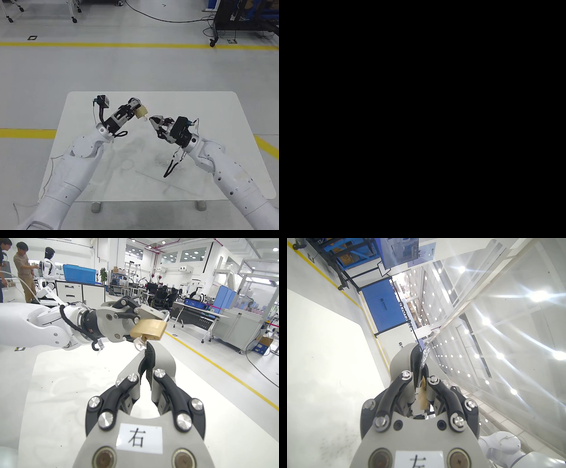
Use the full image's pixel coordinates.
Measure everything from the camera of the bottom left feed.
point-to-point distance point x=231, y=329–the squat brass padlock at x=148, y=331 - 3332 millimeters
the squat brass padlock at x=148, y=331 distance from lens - 150 millimeters
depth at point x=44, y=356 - 455 millimeters
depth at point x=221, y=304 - 4812 millimeters
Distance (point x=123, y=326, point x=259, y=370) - 2878 millimeters
